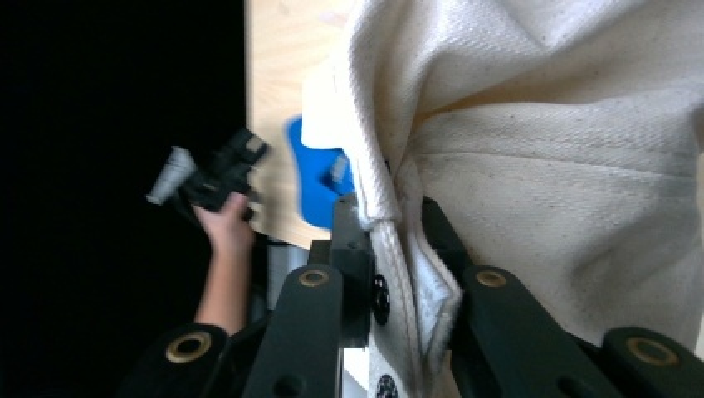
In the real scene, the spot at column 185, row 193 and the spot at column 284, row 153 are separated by 17 cm, point to point.
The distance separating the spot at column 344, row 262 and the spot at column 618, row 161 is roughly 11 cm.
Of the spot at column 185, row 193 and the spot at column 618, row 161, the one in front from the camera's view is the spot at column 618, row 161.
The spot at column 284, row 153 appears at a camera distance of 61 cm.
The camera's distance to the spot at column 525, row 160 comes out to 14 cm.
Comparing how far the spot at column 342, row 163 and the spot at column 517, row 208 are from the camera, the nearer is the spot at column 517, row 208.
